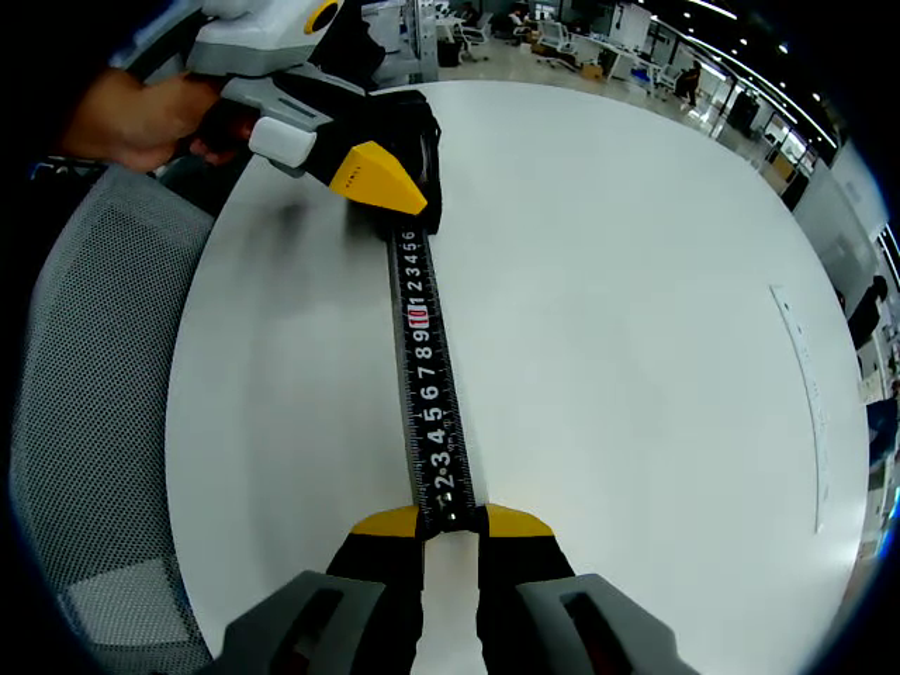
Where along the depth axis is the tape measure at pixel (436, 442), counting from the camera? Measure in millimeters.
114 millimeters

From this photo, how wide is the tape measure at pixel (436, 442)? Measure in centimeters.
2.2 centimeters

